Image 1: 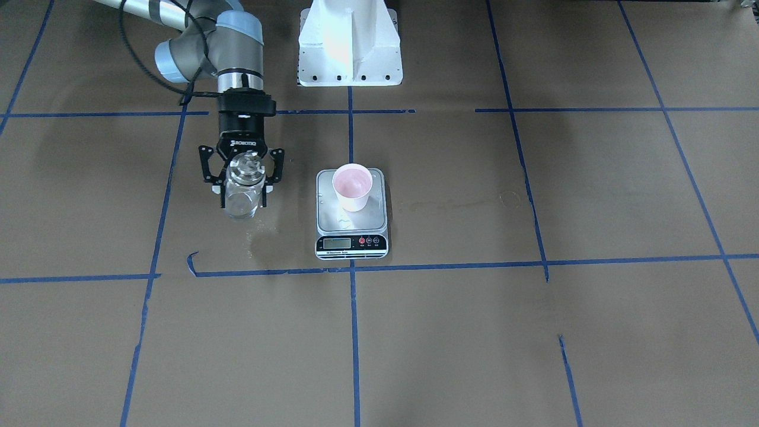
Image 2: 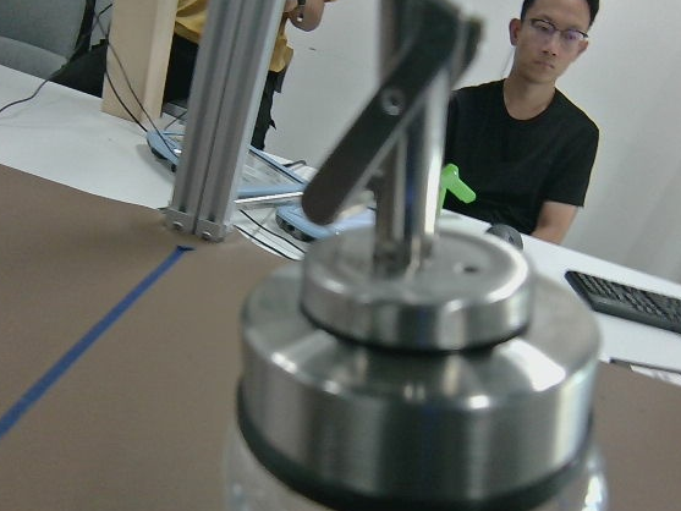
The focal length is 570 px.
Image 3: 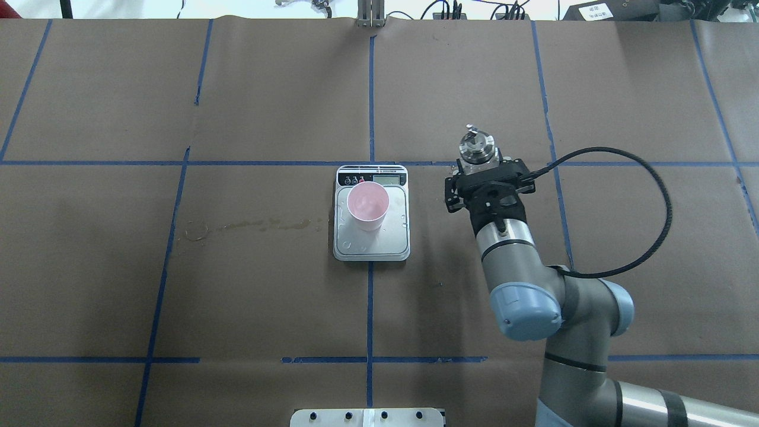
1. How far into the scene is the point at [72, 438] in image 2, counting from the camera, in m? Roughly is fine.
0.34
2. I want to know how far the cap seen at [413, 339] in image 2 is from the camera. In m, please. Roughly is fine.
0.17
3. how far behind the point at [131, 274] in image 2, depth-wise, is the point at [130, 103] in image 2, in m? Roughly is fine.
0.70
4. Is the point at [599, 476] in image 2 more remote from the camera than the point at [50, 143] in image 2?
Nope.
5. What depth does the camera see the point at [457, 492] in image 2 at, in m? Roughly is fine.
0.17
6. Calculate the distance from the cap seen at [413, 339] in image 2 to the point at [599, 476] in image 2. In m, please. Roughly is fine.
0.36
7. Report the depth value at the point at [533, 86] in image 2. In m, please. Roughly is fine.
1.46
